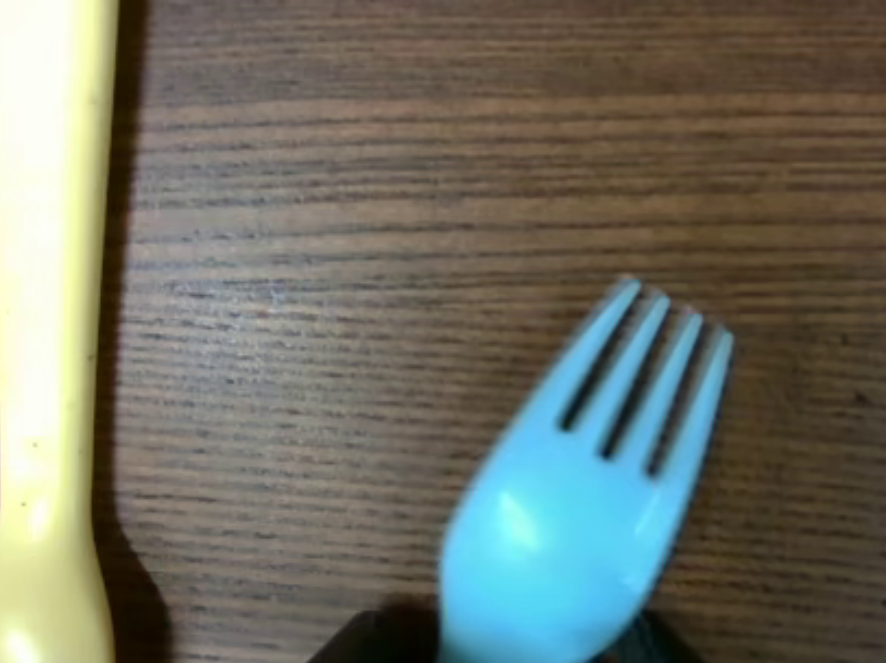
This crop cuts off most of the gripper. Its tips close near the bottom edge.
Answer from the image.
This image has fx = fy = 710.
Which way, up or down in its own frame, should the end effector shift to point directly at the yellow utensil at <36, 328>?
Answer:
It's up in the gripper's frame.
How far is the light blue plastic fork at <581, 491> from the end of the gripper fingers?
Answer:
roughly 2.3 cm
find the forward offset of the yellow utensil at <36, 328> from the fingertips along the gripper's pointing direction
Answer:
2.0 cm in the pointing direction.
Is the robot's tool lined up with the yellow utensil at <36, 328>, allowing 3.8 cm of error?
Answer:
Nope
